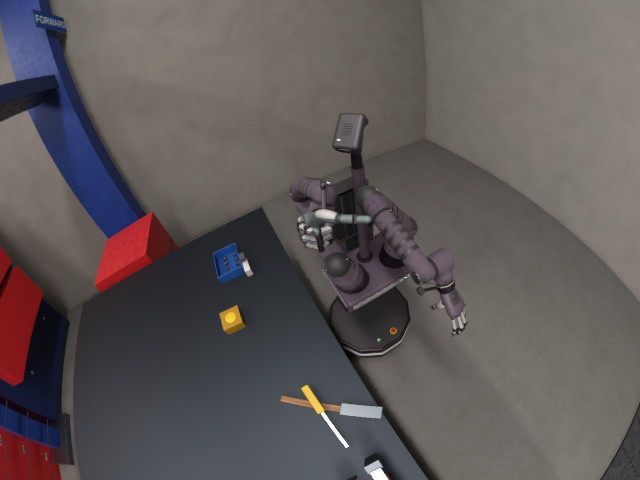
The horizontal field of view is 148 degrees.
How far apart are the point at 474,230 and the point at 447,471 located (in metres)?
2.33

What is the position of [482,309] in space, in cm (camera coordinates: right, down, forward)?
(140.8, 60.2, 176.2)

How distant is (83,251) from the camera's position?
2.34 metres

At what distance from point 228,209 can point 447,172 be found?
10.318 feet

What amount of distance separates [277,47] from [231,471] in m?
3.46

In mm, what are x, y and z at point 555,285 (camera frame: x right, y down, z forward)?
(2382, 460, 1658)

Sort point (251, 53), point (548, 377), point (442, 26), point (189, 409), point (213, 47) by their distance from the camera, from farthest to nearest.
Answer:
point (442, 26)
point (251, 53)
point (213, 47)
point (548, 377)
point (189, 409)

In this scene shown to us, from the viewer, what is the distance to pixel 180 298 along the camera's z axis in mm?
1352

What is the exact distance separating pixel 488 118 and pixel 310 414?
3786 mm

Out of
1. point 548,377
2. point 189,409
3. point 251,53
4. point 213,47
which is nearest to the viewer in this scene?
point 189,409

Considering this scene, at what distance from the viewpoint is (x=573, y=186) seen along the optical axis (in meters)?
1.77

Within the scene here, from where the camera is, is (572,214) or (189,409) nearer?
(189,409)

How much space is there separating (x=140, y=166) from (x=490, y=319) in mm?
3895

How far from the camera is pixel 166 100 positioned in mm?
1985

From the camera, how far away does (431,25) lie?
7.864ft

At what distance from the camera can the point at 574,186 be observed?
5.769 ft

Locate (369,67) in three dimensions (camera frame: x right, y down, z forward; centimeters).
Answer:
(67.2, -234.0, 273.9)

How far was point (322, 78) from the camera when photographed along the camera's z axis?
2617 mm

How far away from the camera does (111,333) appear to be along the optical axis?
1.22 m

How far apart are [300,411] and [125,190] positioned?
2.67 m

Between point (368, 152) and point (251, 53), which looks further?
point (368, 152)

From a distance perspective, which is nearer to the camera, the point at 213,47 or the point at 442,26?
the point at 213,47

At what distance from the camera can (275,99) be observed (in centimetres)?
256.0
